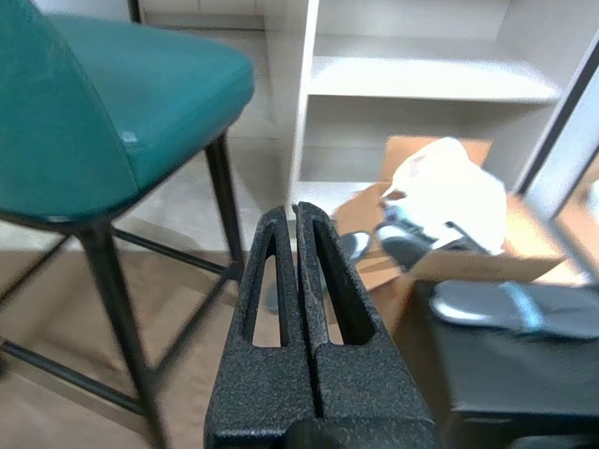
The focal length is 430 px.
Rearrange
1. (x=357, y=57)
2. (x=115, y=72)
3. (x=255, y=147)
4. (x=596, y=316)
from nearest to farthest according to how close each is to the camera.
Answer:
(x=115, y=72)
(x=596, y=316)
(x=357, y=57)
(x=255, y=147)

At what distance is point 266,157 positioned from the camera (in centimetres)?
149.0

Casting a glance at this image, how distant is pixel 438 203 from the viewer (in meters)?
0.911

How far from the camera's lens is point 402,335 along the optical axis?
0.857 m

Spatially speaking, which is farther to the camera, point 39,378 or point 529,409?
point 39,378

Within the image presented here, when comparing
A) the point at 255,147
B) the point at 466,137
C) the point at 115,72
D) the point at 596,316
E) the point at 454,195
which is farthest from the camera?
the point at 255,147

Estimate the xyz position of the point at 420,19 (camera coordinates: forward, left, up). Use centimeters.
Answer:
(114.1, -31.1, 53.0)

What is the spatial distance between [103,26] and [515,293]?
78.6 cm

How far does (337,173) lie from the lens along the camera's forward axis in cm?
127.1

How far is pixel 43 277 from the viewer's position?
1004 millimetres

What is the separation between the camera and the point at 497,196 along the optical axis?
0.915 metres

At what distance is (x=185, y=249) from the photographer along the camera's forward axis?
112.5cm

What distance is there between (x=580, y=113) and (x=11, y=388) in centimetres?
129.3

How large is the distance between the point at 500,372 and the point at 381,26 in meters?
0.881

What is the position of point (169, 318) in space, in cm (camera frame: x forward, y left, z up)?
(95.4, 29.8, -21.5)

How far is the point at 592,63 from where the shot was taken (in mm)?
908

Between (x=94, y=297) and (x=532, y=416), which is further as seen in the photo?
(x=94, y=297)

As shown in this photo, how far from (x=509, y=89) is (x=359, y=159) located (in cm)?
47.0

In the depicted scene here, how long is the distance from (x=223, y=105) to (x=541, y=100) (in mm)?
744

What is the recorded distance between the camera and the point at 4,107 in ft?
0.987

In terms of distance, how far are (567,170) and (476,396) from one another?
58.9cm

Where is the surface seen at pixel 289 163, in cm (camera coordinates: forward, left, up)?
(105.1, 2.6, 14.8)

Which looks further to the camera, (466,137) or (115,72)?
(466,137)
